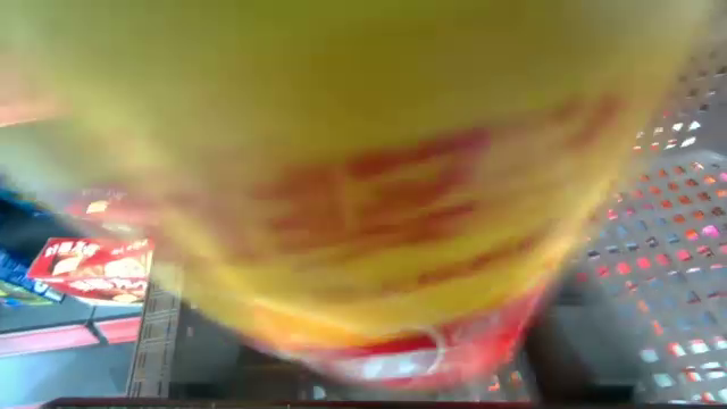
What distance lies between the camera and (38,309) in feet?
1.81

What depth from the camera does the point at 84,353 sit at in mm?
561

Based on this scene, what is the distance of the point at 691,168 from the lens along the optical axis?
0.24 m

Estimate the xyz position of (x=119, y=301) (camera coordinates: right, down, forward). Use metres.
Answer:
(-0.345, 0.140, 0.526)

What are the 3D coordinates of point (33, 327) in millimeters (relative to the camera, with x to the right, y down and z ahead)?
(-481, 182, 540)

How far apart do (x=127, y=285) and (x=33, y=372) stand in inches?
10.76

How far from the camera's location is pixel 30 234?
588 millimetres

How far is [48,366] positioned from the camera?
1.853 ft

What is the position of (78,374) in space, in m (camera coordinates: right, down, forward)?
(-0.424, 0.256, 0.553)

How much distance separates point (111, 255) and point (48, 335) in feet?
0.70

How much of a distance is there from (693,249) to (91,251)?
0.59m

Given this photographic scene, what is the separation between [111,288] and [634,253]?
21.88 inches

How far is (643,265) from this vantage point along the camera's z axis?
0.22m

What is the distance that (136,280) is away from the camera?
1.483 feet

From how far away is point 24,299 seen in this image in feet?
1.77

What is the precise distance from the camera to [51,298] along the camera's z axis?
0.54 metres
